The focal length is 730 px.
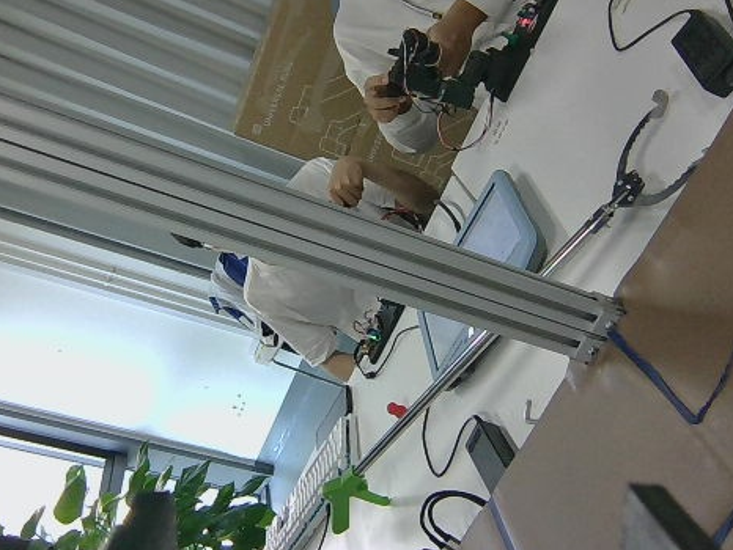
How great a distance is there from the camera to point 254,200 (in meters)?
0.58

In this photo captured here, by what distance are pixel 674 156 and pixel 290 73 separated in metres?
2.32

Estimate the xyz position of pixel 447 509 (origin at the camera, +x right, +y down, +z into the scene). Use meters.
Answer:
(0.105, 0.305, 0.970)

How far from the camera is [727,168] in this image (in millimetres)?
635

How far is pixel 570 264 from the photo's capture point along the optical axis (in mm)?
936

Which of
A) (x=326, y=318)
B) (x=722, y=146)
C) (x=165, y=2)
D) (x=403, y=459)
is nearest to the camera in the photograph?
(x=722, y=146)

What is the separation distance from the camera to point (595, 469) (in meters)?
0.68

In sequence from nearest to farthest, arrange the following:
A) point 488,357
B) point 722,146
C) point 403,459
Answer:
point 722,146 → point 488,357 → point 403,459

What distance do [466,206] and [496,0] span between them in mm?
445

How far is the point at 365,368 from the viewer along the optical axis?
1.45 meters

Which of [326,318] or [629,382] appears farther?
[326,318]

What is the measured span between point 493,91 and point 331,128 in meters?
1.86

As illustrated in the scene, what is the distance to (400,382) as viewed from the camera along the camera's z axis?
128.3 centimetres

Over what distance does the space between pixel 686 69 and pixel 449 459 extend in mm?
600

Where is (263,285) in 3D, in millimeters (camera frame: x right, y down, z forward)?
(-244, 24, 1729)

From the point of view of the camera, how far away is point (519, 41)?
121.0 centimetres

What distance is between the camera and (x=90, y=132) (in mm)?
540

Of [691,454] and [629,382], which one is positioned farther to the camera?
[629,382]

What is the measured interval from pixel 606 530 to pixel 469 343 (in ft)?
1.35

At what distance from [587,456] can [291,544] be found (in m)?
0.95

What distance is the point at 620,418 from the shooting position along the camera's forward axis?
26.38 inches

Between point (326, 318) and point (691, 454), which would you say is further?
point (326, 318)

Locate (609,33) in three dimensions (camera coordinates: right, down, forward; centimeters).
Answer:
(33.5, -33.3, 100.5)
